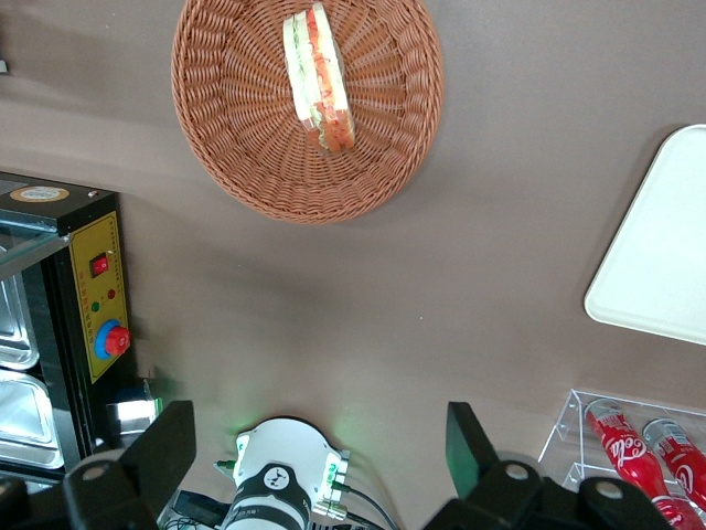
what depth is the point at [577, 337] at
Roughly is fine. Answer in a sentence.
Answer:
In camera coordinates, the point at [577, 337] has a depth of 61 centimetres.
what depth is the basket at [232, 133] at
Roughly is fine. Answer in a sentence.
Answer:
In camera coordinates, the basket at [232, 133] has a depth of 52 centimetres.
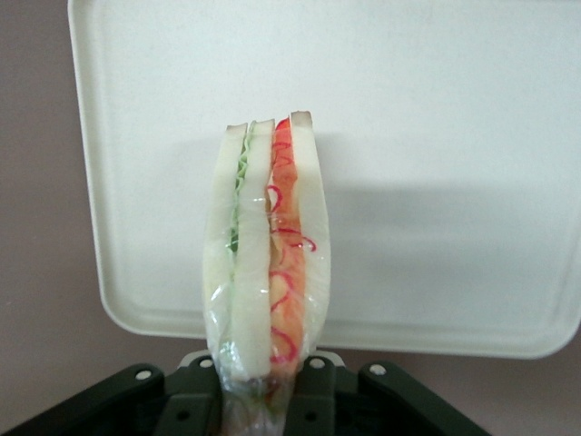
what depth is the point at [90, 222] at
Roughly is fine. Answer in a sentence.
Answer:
In camera coordinates, the point at [90, 222] has a depth of 27 centimetres.
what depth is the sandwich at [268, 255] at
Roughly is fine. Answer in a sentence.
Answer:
In camera coordinates, the sandwich at [268, 255] has a depth of 12 centimetres.
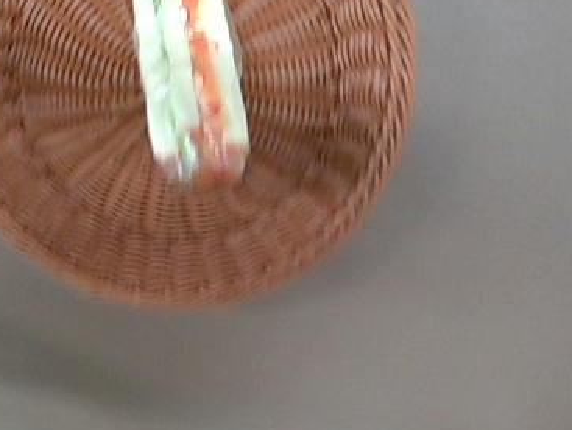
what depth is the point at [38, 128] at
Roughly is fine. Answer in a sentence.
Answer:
In camera coordinates, the point at [38, 128] has a depth of 41 centimetres.
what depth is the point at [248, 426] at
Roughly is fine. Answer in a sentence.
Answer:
In camera coordinates, the point at [248, 426] has a depth of 51 centimetres.
